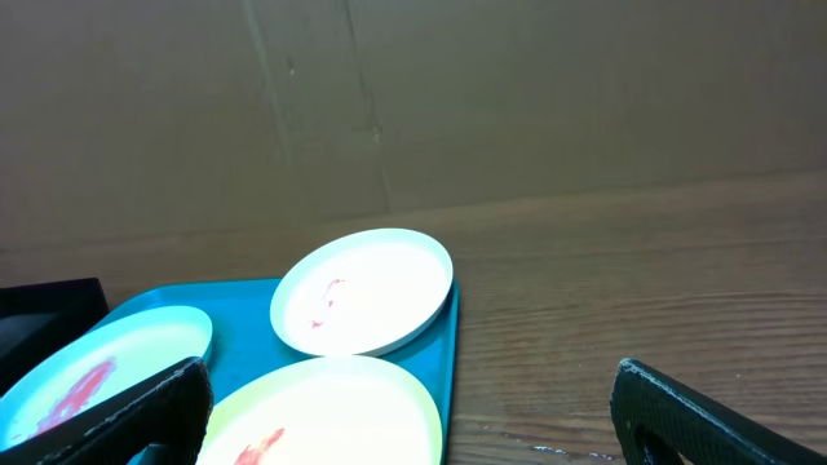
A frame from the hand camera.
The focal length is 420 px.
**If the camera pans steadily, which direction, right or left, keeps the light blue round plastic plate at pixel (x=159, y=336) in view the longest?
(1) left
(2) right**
(1) left

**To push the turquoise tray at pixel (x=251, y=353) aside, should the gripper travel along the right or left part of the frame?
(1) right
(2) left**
(2) left

